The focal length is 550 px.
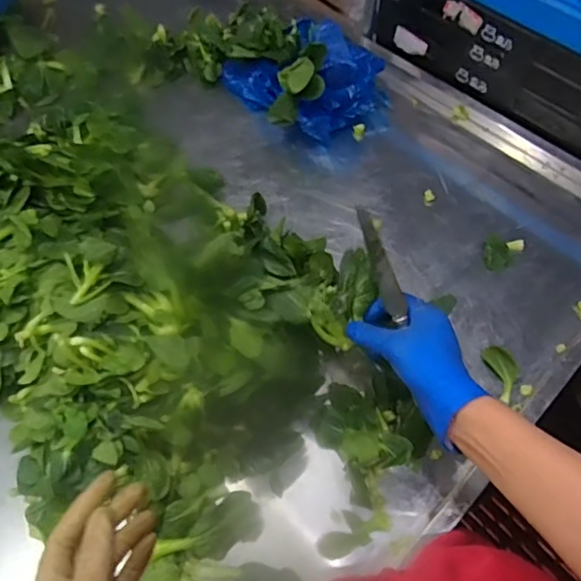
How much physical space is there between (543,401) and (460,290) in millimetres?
159

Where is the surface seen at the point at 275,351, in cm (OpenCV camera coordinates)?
(-1.5, 6.0, 54.5)

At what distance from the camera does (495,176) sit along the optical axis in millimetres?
846

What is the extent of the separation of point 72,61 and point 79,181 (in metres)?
0.365

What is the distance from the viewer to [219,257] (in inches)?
21.07

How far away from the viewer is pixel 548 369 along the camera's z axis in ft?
2.012

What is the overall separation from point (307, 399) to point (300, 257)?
16.5 centimetres

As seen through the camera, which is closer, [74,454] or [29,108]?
[74,454]

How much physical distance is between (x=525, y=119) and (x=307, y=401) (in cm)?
49.0

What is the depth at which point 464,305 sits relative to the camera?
0.661m

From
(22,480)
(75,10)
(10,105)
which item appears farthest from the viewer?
(75,10)

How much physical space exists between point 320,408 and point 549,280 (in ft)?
1.062

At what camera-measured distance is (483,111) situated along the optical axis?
30.47 inches

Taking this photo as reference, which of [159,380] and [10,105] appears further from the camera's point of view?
[10,105]

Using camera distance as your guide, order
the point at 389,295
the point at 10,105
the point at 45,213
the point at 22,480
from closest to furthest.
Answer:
the point at 389,295 → the point at 22,480 → the point at 45,213 → the point at 10,105

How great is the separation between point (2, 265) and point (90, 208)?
12.3cm

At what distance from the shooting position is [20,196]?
2.102 feet

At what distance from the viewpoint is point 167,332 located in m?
0.564

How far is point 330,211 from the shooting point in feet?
2.366

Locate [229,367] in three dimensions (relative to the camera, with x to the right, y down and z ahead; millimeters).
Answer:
(-61, 76, 547)

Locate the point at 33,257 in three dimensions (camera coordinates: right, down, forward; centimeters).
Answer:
(-27.3, -3.5, 58.8)

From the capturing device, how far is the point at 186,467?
22.37 inches

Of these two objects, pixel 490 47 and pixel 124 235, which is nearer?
pixel 124 235
